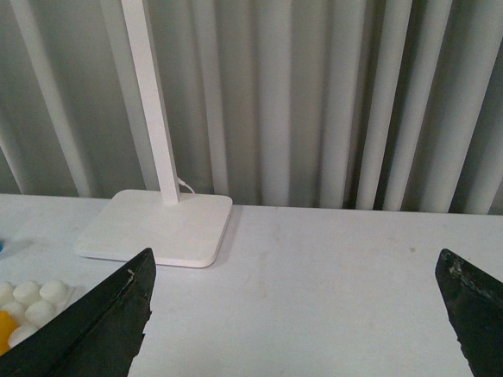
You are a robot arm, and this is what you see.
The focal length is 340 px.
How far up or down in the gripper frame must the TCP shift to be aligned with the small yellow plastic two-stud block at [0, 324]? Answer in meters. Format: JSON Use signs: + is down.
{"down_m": 0.233}
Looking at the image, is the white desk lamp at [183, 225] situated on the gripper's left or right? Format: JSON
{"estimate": "left"}
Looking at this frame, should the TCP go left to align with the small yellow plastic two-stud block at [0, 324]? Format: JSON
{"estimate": true}
